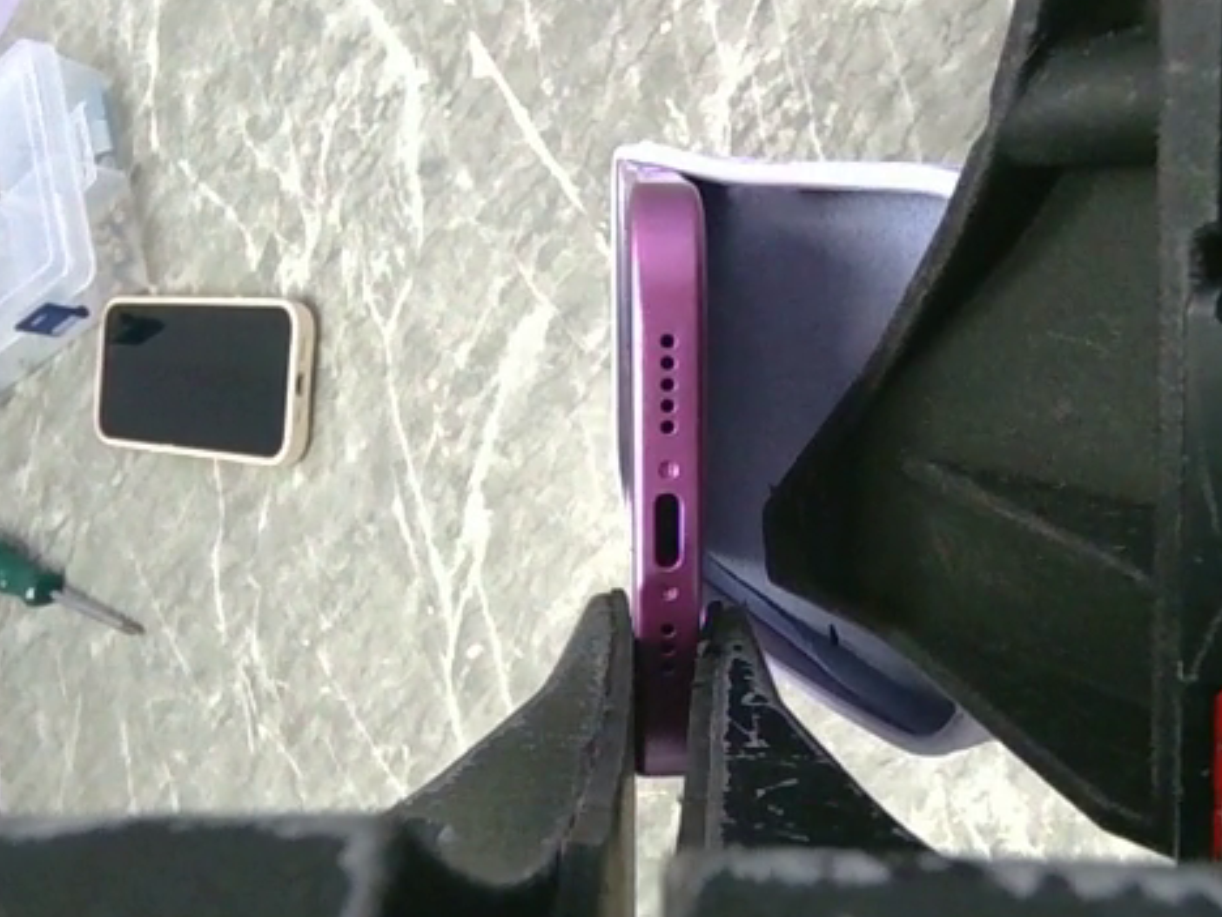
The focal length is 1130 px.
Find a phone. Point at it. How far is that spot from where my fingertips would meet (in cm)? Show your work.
Where the fingertips would meet: at (684, 631), depth ≈ 14.9 cm
Phone: at (199, 359), depth ≈ 53.9 cm
Ahead = object depth - fingertip depth = 53.9 - 14.9 = 39.0 cm
Right of the fingertips ≈ -24.9 cm
Down from the fingertips ≈ -8.4 cm
Straight-line distance = √(ahead² + right² + down²) = √(39.0² + (-24.9)² + (-8.4)²) = 47.0 cm
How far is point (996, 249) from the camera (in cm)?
10.9
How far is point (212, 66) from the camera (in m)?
0.556
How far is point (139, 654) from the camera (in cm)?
57.7
